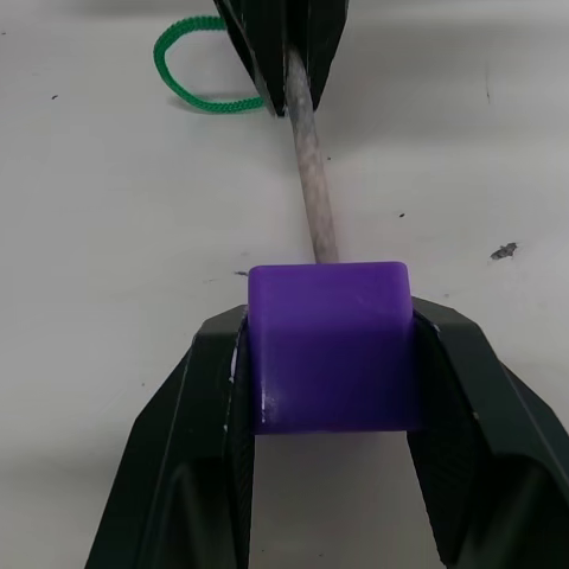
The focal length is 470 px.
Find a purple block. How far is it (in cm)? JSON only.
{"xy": [331, 345], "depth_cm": 7.8}
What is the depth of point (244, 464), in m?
0.07
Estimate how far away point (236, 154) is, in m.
0.12
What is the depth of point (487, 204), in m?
0.12
